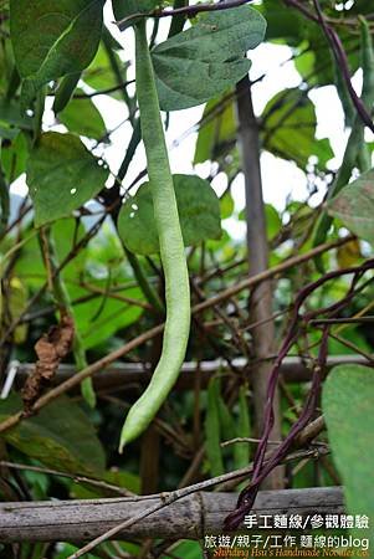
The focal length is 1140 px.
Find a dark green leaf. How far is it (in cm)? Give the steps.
Location: (206, 57)
Endpoints: (159, 96), (260, 14)
Span in the image = sqrt((260 - 159)**2 + (96 - 14)**2) = 130 px
Actual span ~ 6.2 cm
Depth = focal length * actual span / span in the image = 1140 * 6.2 / 130 = 54.4 cm
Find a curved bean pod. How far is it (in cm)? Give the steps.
Location: (168, 249)
Endpoints: (142, 21), (145, 427)
Span in the image = sqrt((145 - 142)**2 + (427 - 21)**2) = 406 px
Actual span ~ 17.3 cm
Depth = focal length * actual span / span in the image = 1140 * 17.3 / 406 = 48.6 cm
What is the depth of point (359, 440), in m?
0.416
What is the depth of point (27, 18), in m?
0.530
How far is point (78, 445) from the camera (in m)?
0.724
